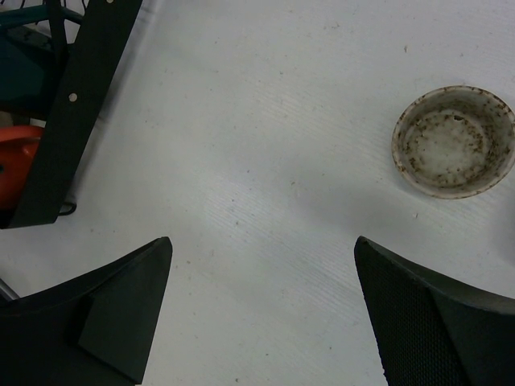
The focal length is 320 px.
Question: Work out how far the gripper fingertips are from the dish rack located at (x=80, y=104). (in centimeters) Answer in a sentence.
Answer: The dish rack located at (x=80, y=104) is located 25.7 cm from the end effector's fingertips.

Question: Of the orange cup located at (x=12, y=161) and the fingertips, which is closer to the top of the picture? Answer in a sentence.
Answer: The orange cup located at (x=12, y=161) is nearer the top of the picture than the fingertips.

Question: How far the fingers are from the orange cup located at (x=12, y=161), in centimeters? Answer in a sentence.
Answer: The orange cup located at (x=12, y=161) sits 29.0 cm from the gripper's fingertips.

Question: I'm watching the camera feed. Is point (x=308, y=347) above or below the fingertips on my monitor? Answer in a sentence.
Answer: Point (x=308, y=347) appears below the fingertips in the image.

